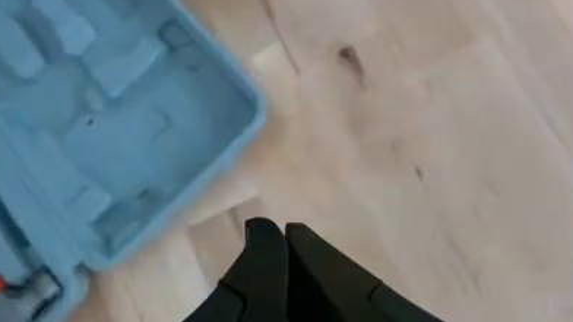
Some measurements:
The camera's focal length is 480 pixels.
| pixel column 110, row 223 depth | 24.3 cm |
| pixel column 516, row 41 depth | 22.7 cm |
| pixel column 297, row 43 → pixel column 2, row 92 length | 17.4 cm |
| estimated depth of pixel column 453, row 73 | 23.0 cm |
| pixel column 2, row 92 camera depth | 26.3 cm |
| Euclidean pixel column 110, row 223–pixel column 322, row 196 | 11.1 cm |
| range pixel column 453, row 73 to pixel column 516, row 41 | 3.0 cm |
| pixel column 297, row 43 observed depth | 24.6 cm |
